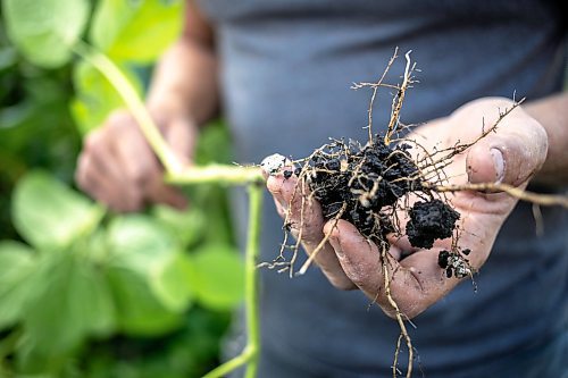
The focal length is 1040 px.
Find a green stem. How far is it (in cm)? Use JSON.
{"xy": [199, 177], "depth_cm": 72.1}
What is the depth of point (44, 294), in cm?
89.9
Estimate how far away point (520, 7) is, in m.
0.704
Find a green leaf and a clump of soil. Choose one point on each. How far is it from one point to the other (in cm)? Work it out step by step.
Green leaf: at (149, 274), depth ~ 101.5 cm
Clump of soil: at (376, 190), depth ~ 53.6 cm
Offset across the image ~ 19.7 cm
Depth offset = 101.5 - 53.6 = 47.9 cm
Total distance = sqrt(offset across the image**2 + depth offset**2) = sqrt(19.7**2 + 47.9**2) = 51.8 cm
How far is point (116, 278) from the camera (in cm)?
100.8
